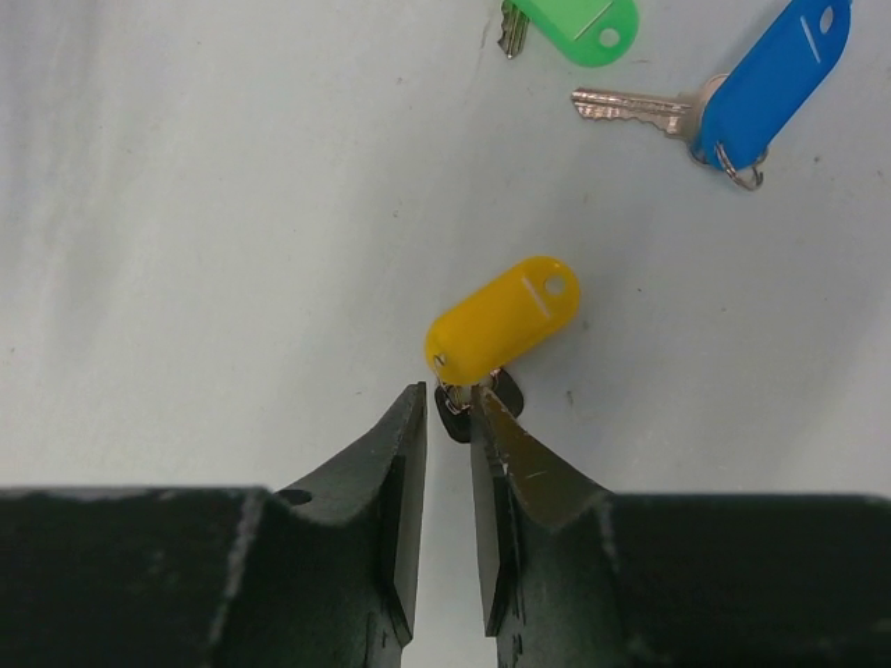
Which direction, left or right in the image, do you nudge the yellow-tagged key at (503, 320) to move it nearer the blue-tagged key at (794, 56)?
right
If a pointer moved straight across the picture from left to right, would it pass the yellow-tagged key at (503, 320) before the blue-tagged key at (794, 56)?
yes
